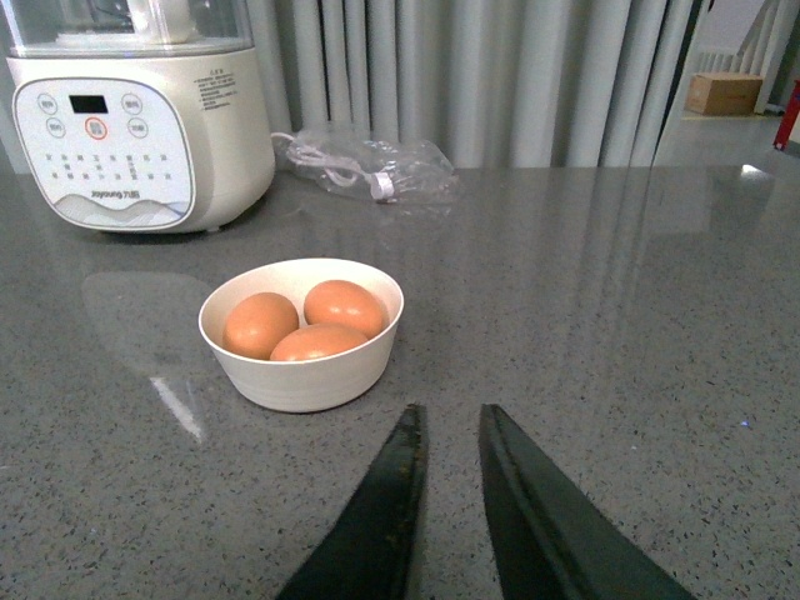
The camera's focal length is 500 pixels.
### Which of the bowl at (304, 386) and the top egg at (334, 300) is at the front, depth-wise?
The bowl is closest.

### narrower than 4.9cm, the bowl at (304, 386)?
nope

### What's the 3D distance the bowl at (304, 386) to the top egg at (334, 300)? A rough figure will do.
7cm

